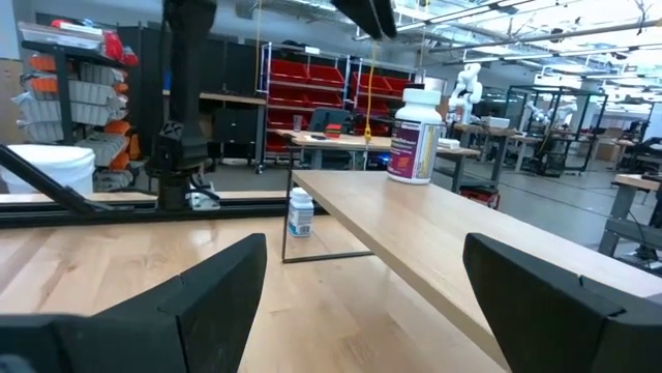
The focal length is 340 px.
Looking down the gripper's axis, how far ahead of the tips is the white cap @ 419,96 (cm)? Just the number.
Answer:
37.8
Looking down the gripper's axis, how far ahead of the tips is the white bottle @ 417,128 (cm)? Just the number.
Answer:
36.1
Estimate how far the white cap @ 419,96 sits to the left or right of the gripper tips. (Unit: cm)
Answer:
right 10.8
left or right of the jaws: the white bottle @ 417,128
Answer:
right
